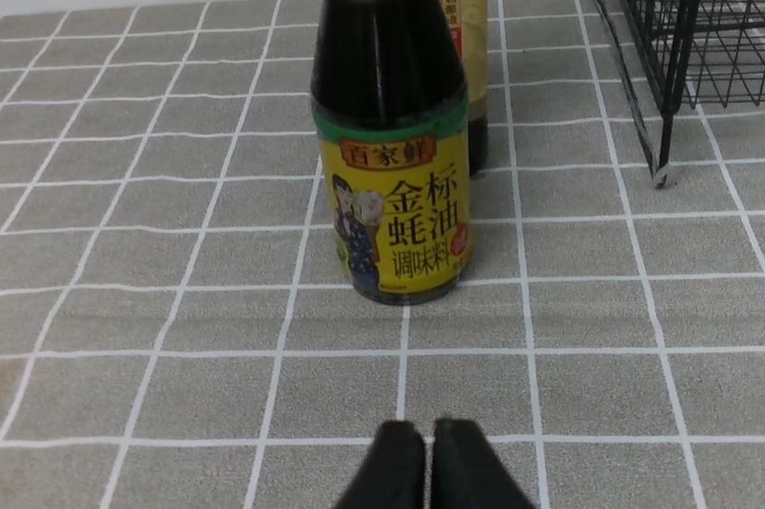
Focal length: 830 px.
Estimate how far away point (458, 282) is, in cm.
33.1
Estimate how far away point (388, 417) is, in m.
0.283
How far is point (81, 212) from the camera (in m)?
0.382
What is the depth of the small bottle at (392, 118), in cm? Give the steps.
Real span ≈ 5.1 cm
Edges: (315, 121), (466, 117)
Span in pixels = √((466 − 315)² + (121 − 117)²) = 151 px
Distance from the camera = focal length × real span / span in pixels = 830 × 5.1 / 151 = 28.0 cm
